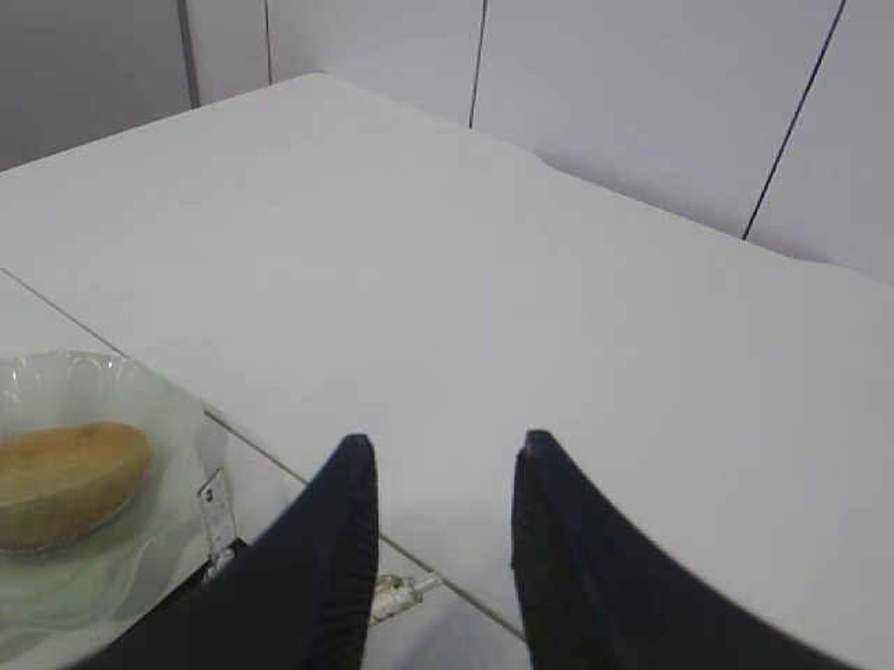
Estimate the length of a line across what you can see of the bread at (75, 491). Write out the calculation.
True span: about 6.6 cm
Endpoints: (75, 426), (75, 538)
Span in pixels = 538 - 426 = 112 px
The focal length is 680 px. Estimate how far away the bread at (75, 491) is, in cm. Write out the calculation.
Distance = focal length * true span / span in pixels = 680 * 6.6 / 112 = 40.1 cm
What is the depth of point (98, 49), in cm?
116.0
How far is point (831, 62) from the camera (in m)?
0.70
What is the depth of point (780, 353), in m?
0.66
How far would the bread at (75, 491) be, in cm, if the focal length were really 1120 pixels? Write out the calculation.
Distance = focal length * true span / span in pixels = 1120 * 6.6 / 112 = 66.0 cm
